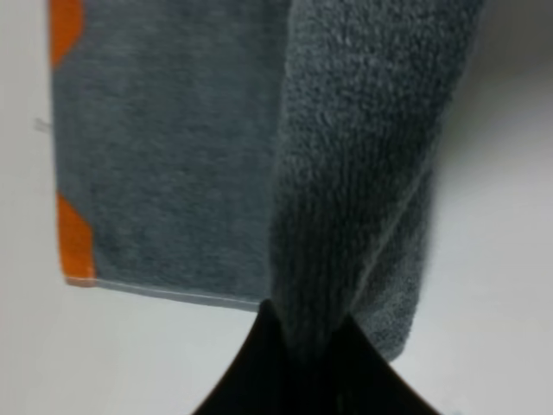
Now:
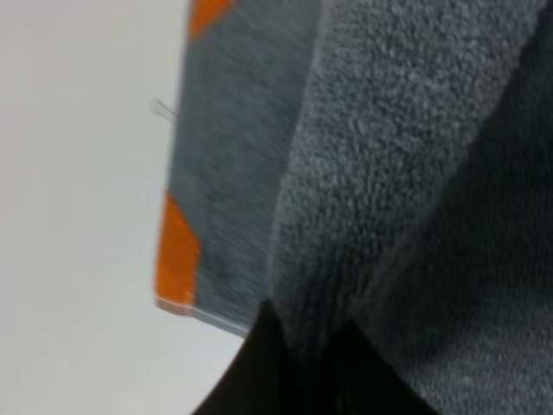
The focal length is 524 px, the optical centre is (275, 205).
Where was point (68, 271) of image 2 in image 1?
out of view
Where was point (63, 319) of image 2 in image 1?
out of view
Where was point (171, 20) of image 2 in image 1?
[38, 51]
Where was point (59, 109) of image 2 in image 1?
out of view
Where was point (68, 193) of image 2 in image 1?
out of view
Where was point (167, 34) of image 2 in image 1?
[37, 62]
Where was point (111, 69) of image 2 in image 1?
out of view
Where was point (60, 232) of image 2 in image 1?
out of view
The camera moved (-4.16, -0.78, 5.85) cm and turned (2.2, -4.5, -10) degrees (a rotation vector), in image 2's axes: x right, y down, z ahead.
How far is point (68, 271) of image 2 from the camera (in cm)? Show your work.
Match in image 1: out of view, so can't triangulate
Depth ≈ 25.8 cm
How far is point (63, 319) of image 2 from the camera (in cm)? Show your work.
Match in image 1: out of view, so can't triangulate
Depth ≈ 26.1 cm
